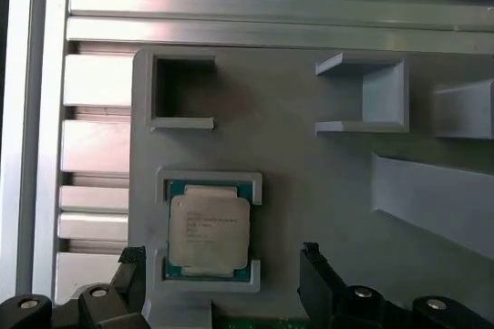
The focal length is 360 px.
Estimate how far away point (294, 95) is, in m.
0.211
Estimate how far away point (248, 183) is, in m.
0.199
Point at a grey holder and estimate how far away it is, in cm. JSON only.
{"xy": [383, 76], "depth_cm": 18.6}
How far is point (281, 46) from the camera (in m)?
0.219
